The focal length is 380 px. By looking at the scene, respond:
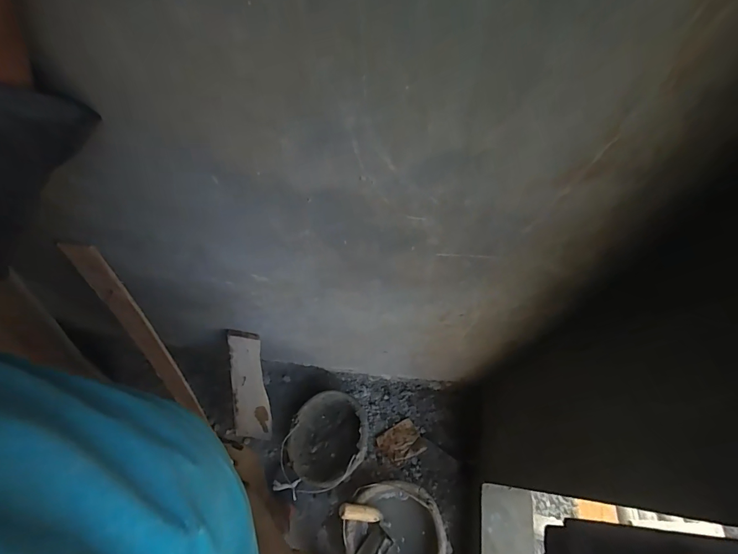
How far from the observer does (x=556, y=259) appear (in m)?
0.42

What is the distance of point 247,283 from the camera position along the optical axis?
0.59 m

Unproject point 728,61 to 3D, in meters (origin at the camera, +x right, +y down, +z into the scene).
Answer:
(0.200, -0.120, 0.209)

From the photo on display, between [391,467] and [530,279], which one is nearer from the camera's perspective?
[530,279]

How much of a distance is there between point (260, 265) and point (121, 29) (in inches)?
12.36

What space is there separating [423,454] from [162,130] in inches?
46.04

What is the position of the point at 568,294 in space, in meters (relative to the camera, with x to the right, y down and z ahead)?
(0.258, 0.023, 0.487)

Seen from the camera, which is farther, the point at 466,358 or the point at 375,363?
the point at 375,363

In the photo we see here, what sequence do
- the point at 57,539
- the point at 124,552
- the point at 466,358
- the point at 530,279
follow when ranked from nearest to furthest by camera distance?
the point at 57,539, the point at 124,552, the point at 530,279, the point at 466,358

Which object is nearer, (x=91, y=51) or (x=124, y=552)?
(x=124, y=552)

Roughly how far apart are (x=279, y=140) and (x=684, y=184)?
321mm

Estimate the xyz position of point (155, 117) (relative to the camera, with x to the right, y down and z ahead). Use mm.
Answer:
(-161, -120, 285)

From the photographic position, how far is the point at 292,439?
1107 millimetres

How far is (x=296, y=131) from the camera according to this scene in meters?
0.29

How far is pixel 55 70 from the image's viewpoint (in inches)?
10.28

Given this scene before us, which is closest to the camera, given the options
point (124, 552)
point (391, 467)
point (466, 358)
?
point (124, 552)

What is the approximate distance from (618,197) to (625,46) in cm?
13.8

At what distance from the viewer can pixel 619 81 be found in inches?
8.95

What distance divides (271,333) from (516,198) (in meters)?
0.67

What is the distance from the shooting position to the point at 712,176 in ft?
0.94

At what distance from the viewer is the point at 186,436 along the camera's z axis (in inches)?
12.75

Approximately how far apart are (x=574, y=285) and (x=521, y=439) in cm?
63.8

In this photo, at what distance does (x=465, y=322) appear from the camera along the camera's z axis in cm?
62.9
